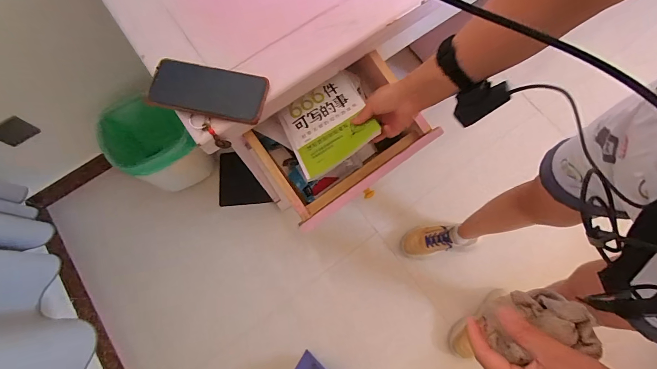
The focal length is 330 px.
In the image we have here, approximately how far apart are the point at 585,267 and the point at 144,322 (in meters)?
1.33

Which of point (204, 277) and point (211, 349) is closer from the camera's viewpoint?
point (211, 349)

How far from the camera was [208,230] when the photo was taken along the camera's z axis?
1411 mm

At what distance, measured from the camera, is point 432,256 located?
45.29 inches

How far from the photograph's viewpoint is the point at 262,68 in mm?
491

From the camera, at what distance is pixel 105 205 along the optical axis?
4.212 feet

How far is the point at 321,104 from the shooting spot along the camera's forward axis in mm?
584

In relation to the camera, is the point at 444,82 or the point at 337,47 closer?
the point at 444,82

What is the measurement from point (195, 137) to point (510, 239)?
105.6cm

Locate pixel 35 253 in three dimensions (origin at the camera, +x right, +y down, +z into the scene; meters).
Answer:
(-0.790, 0.186, 0.896)

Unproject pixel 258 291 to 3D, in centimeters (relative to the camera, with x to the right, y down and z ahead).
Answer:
(-24.9, 37.8, 117.6)

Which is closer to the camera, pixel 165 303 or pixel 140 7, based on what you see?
pixel 140 7

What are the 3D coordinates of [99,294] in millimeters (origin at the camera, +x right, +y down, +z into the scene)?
(-826, 396, 1198)

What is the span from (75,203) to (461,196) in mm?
1415

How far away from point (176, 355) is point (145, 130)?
744mm

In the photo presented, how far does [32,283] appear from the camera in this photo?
0.89 meters

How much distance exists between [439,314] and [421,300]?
0.07 meters

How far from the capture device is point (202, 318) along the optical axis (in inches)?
47.25

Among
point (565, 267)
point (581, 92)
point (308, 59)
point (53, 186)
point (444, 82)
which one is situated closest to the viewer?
point (444, 82)

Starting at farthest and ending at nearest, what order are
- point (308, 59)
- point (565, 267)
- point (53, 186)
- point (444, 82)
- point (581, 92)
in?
point (53, 186)
point (565, 267)
point (581, 92)
point (308, 59)
point (444, 82)

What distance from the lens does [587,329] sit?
0.30m

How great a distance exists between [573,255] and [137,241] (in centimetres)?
156.6

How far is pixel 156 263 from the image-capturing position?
1.32 metres
